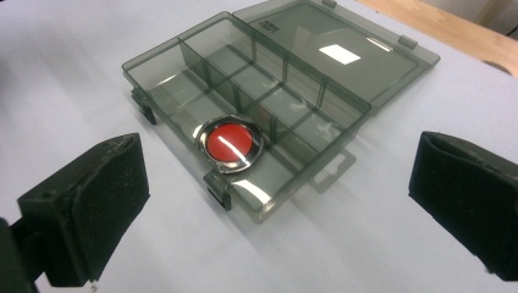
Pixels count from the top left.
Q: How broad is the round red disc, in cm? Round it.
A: 4 cm
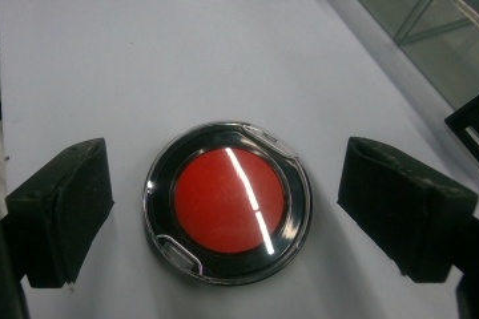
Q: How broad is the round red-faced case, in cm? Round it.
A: 6 cm
